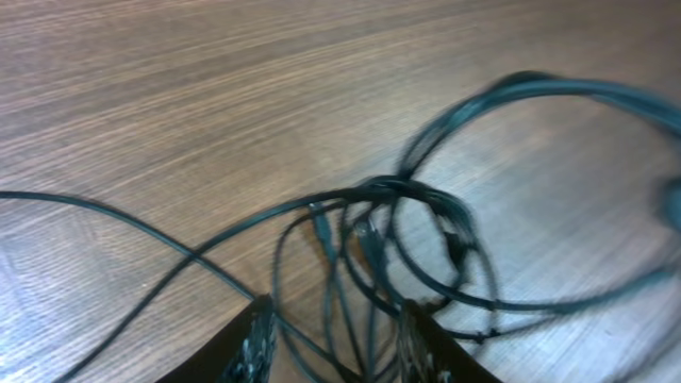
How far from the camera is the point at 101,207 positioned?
18.9cm

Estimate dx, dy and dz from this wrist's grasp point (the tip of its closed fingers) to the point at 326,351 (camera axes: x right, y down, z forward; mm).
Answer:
(-8, 66, 120)

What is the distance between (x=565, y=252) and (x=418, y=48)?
8.99 inches

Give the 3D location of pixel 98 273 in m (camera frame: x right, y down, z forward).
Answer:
(-0.129, 0.043, 0.181)

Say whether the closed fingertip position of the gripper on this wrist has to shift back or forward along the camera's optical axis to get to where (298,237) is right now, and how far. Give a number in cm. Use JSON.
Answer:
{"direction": "forward", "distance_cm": 13.0}

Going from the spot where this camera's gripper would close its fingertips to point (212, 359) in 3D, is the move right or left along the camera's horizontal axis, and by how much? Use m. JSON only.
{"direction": "left", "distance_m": 0.022}

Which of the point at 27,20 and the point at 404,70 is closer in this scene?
the point at 27,20

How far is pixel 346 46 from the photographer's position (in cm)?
27.5

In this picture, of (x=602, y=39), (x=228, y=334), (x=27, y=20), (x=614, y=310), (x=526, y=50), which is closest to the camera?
(x=228, y=334)

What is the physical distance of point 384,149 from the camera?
26.6cm

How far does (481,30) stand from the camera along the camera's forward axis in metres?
0.339

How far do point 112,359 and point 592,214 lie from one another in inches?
16.02

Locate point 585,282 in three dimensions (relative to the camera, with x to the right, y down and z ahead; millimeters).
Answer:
(225, 83, 314)

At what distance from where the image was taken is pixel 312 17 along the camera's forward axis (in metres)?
0.269

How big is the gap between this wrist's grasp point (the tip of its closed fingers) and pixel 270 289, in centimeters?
12.6

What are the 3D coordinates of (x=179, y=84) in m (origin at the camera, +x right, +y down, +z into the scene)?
(-0.104, -0.069, 0.219)

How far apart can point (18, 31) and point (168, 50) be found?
76mm

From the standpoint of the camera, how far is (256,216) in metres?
0.219

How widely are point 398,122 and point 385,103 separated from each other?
0.060 ft

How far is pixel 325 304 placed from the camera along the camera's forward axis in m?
0.221

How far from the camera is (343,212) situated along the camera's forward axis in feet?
0.789

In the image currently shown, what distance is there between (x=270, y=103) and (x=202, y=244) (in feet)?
0.342

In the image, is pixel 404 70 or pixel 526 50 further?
pixel 526 50

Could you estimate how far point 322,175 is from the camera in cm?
24.2

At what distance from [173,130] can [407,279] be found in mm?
184

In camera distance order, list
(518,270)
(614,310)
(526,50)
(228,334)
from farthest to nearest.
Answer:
(526,50)
(614,310)
(518,270)
(228,334)

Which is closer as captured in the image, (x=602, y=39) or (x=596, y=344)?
(x=596, y=344)
